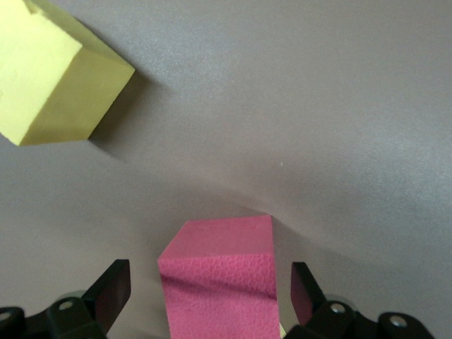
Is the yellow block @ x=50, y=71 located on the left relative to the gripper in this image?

yep

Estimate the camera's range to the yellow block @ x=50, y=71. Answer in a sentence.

From the viewpoint of this photo, the yellow block @ x=50, y=71 is 13.2 centimeters away.

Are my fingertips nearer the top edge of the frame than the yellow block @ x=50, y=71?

Nope.

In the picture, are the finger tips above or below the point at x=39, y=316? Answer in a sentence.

In the picture, the finger tips are above the point at x=39, y=316.

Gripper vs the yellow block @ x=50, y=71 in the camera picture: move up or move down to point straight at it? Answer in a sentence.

The gripper, to aim squarely at the yellow block @ x=50, y=71, must move in the image up.

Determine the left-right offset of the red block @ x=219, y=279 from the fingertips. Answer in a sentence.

Relative to the jaws, the side-to-side position of the red block @ x=219, y=279 is 0.6 centimeters to the right.

